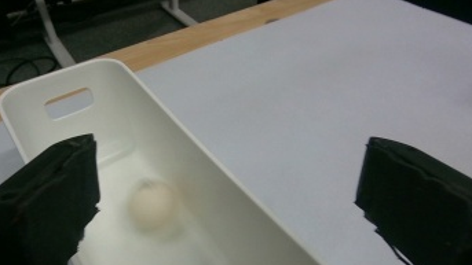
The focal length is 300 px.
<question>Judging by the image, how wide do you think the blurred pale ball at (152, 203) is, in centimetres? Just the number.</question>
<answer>4.1</answer>
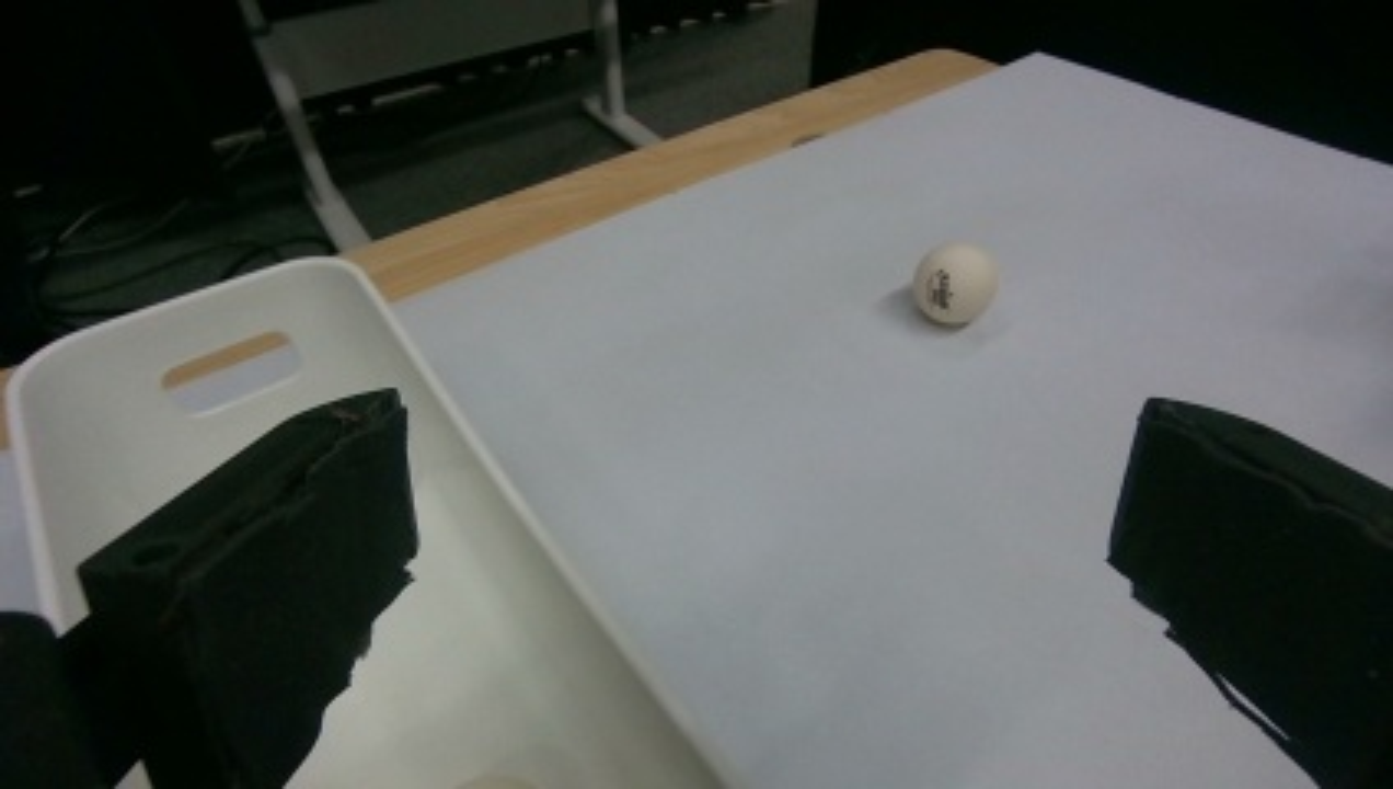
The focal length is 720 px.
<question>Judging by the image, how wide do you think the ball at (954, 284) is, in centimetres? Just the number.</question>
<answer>4.0</answer>
